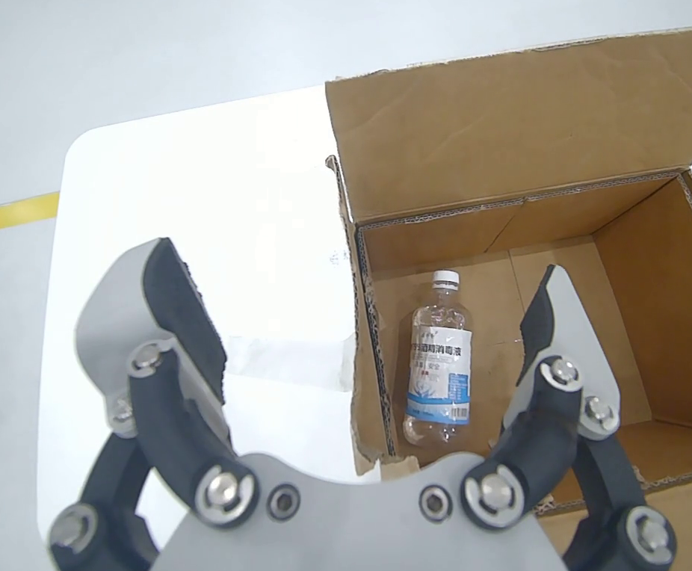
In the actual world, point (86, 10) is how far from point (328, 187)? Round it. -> 183 centimetres
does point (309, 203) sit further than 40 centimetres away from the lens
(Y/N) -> Y
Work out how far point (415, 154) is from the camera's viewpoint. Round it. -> 26 centimetres
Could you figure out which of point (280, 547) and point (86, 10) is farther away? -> point (86, 10)
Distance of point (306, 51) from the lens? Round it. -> 128 centimetres
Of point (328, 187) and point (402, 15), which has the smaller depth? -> point (328, 187)
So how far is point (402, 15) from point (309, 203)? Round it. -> 126 centimetres
